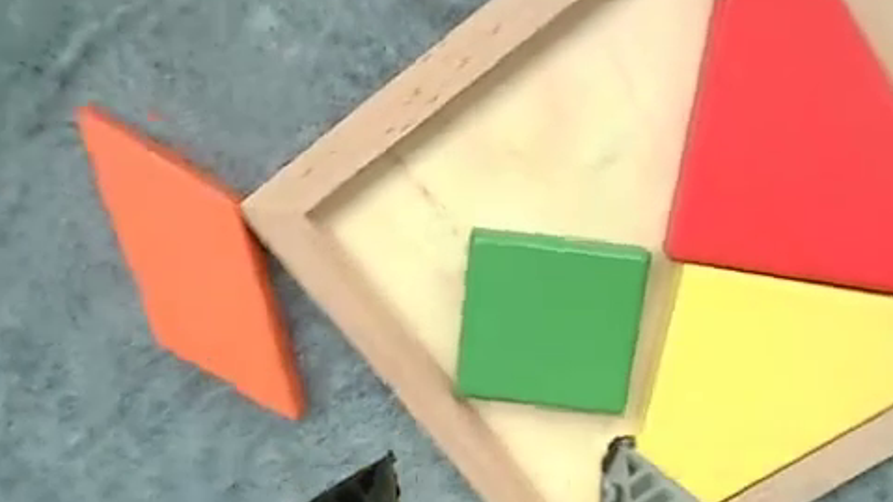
A grasp on the green square requires a jaw opening of about 3.5 cm.
The depth of the green square is 16.7 cm.
